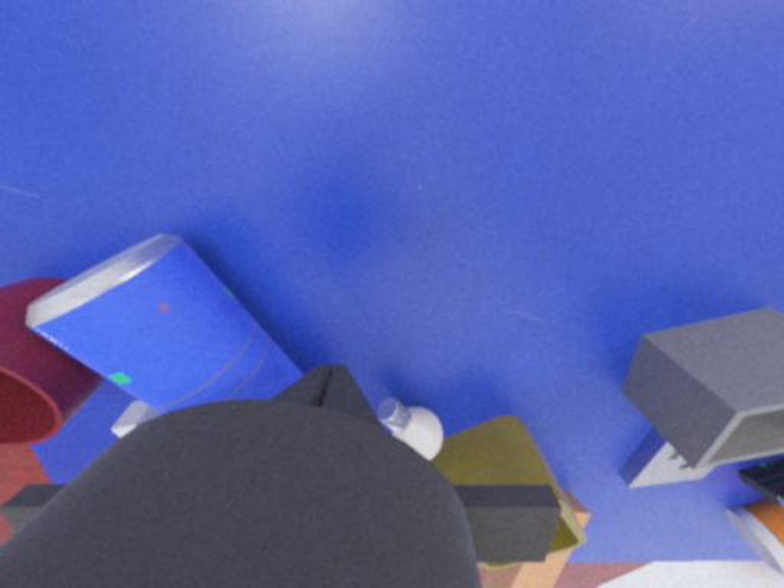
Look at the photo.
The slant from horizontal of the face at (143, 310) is 43°.
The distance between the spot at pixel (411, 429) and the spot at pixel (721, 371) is 18 centimeters.
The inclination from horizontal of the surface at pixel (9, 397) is 87°.
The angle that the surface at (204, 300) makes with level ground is 79°.
